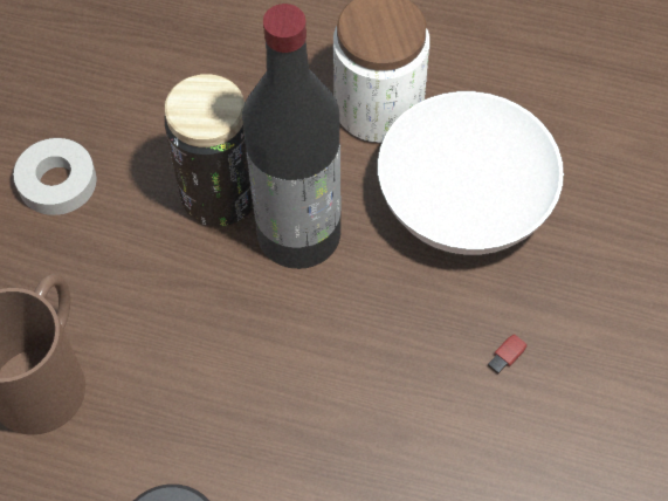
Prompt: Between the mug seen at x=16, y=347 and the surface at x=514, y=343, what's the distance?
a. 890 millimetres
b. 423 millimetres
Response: b

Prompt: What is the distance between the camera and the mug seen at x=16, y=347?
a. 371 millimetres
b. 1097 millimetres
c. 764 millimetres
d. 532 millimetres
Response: b

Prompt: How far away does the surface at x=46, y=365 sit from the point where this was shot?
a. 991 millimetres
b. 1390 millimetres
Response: a

